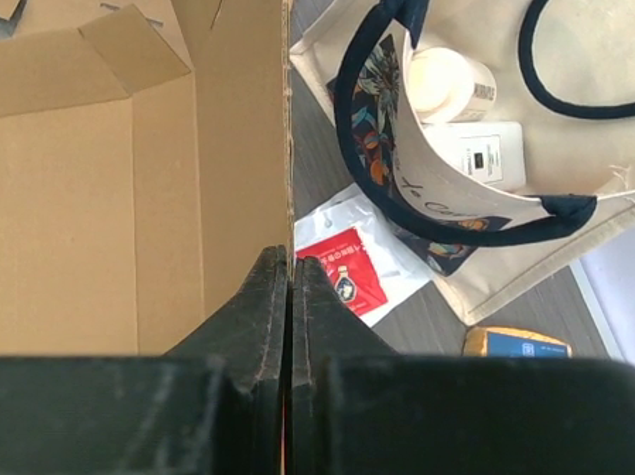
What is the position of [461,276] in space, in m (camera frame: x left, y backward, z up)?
(-0.140, -0.546, -0.037)

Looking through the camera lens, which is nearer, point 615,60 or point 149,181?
point 149,181

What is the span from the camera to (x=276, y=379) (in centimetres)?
7.6

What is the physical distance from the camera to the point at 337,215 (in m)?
0.538

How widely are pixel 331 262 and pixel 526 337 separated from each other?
0.694ft

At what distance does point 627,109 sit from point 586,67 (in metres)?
0.072

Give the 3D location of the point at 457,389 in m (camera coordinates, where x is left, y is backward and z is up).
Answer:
(-0.008, -0.034, -0.009)

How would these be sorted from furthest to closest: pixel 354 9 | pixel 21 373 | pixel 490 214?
pixel 354 9 > pixel 490 214 > pixel 21 373

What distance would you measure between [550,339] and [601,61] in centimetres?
27.6

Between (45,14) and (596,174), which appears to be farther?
(596,174)

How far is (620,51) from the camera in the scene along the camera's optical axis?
491 mm

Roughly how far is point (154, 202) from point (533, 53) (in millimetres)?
395

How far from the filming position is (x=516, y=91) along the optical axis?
22.59 inches

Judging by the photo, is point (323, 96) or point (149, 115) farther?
point (323, 96)

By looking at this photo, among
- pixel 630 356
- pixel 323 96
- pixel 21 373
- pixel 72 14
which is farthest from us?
pixel 630 356

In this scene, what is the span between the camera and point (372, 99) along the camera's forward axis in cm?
49.6

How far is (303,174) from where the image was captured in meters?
0.542

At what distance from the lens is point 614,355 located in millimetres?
645

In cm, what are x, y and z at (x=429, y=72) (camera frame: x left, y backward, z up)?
(-9.8, -47.8, 14.4)

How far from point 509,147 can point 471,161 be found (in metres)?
0.072

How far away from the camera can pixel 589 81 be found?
1.695ft

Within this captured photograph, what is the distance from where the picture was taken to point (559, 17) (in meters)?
0.510

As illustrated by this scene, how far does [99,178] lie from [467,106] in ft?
1.052
